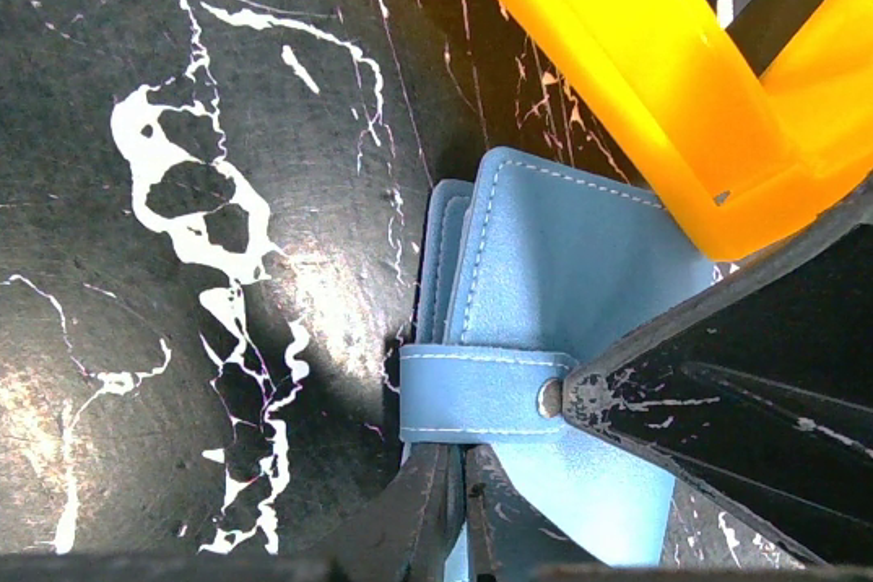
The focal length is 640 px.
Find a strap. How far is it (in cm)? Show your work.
Location: (465, 394)
Edge pixels: (487, 348), (487, 441)
Size in the image = 441 - 348 = 93 px
True size ≈ 2.1 cm
Depth = focal length × true size / size in the image = 640 × 2.1 / 93 = 14.5 cm
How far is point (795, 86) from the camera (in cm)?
16.2
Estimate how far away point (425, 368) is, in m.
0.138
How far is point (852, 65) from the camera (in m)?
0.149
